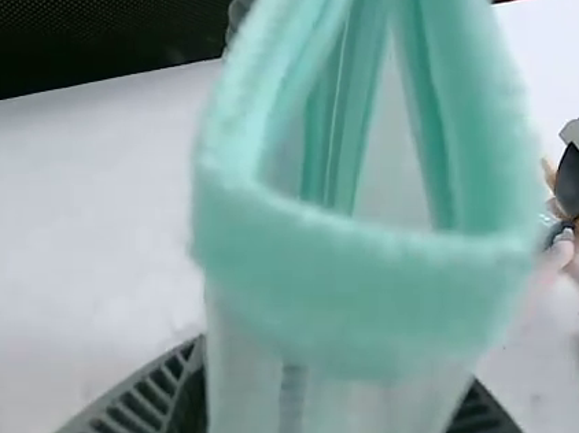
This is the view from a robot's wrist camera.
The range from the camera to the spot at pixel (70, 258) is 26.2 cm.
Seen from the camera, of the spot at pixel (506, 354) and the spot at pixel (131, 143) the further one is the spot at pixel (131, 143).
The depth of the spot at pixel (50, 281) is 25.5 cm.
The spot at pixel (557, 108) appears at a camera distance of 35.5 cm.
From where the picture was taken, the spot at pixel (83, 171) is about 29.1 cm away.
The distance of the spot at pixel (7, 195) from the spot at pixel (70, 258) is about 4.8 cm.
